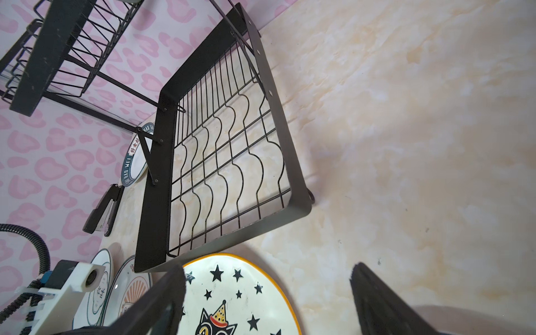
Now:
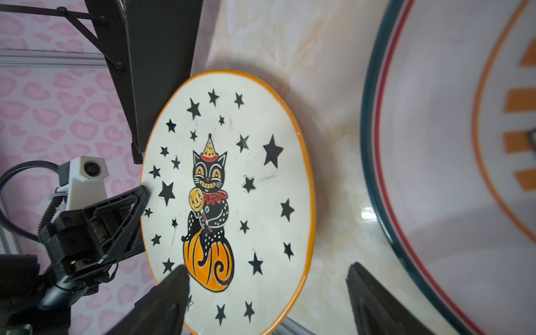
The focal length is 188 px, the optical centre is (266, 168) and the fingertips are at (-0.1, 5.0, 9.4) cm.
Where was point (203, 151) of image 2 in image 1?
[214, 314]
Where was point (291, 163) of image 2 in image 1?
out of view
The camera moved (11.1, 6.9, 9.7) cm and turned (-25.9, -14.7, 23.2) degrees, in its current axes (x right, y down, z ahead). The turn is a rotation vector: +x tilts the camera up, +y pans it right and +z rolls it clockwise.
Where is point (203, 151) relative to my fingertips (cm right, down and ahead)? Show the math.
In image 1: (214, 314)
Lens distortion: small
With the camera's turn undone = (214, 314) rotated by (25.9, 14.7, -23.2) degrees = (302, 207)
Parallax in x = 302 − 203 = 99 px
Pixels from centre = 302 − 266 = 36 px
Depth = (focal length × move right − pixels from centre × move ahead) ÷ parallax = (188 × 11.1 − 36 × 9.7) ÷ 99 = (2086.8 − 349.2) ÷ 99 = 1737.6 ÷ 99 = 17.6 cm
Right of the camera = (x − centre x) × depth ÷ focal length = (203 − 266) × 17.6 ÷ 188 = -5.9 cm
Down from the camera = (y − centre y) × depth ÷ focal length = (151 − 168) × 17.6 ÷ 188 = -1.6 cm
Offset = (right, down, depth) − fingertips = (-5.9, -1.6, 17.6) − (-0.1, 5.0, 9.4) = (-5.8, -6.6, 8.2) cm
Would the fingertips close on that exact spot? no
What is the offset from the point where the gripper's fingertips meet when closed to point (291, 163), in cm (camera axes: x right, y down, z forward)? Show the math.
In image 1: out of view, so can't triangulate
Depth by eye ≈ 12.0 cm
Right of the camera = (x − centre x) × depth ÷ focal length = (291 − 266) × 12.0 ÷ 188 = 1.6 cm
Down from the camera = (y − centre y) × depth ÷ focal length = (163 − 168) × 12.0 ÷ 188 = -0.3 cm
Offset = (right, down, depth) − fingertips = (1.6, -0.3, 12.0) − (-0.1, 5.0, 9.4) = (1.7, -5.3, 2.6) cm
Would the fingertips close on that exact spot? no
